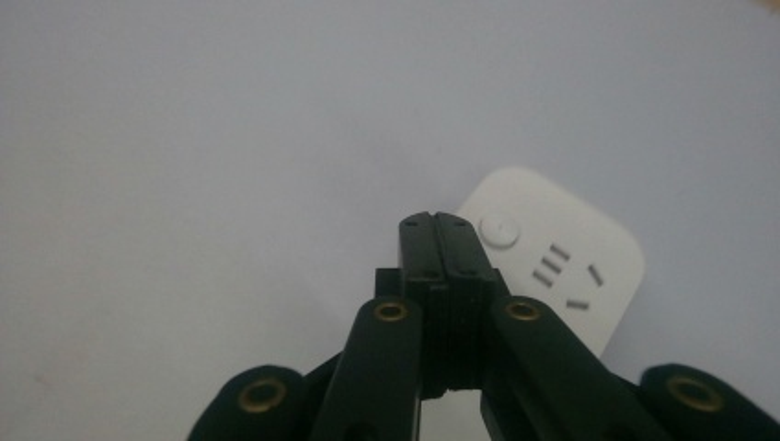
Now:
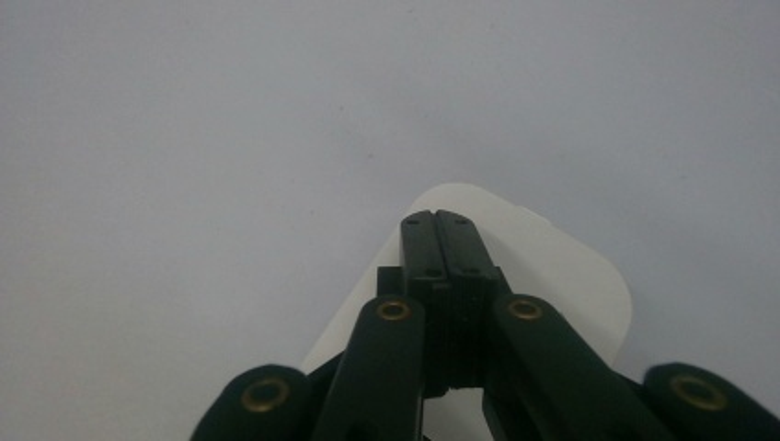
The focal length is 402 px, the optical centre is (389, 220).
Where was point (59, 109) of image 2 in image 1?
[183, 84]
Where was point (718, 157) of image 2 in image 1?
[710, 179]
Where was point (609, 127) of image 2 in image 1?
[627, 148]
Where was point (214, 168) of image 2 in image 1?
[310, 143]
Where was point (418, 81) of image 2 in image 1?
[477, 97]
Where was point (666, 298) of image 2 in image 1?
[666, 280]
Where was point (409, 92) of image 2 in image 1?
[470, 104]
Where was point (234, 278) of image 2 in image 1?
[324, 229]
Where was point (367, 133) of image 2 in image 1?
[435, 131]
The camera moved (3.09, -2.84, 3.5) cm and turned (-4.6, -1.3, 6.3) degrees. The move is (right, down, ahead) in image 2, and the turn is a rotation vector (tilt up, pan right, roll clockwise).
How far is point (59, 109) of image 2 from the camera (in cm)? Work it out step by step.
Match in image 1: (183, 84)
Lens distortion: small
Without the rotation = (183, 84) rotated by (4.6, 1.3, -6.3) degrees = (173, 73)
Disparity in x = 173 - 59 = 114 px
Pixels from centre = 173 - 389 = -216 px
Depth = (focal length * move right - pixels from centre * move ahead) / disparity = (402 * 3.09 - (-216) * 3.5) / 114 = (1242.18 - (-756)) / 114 = 1998.18 / 114 = 17.5 cm
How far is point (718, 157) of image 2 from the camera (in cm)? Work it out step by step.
Match in image 1: (710, 179)
Lens distortion: small
Without the rotation = (710, 179) rotated by (4.6, 1.3, -6.3) degrees = (722, 108)
Disparity in y = 108 - 157 = -49 px
Pixels from centre = 108 - 220 = -112 px
Depth = (focal length * move down - pixels from centre * move ahead) / disparity = (402 * (-2.84) - (-112) * 3.5) / (-49) = (-1141.68 - (-392)) / (-49) = -749.68 / (-49) = 15.3 cm
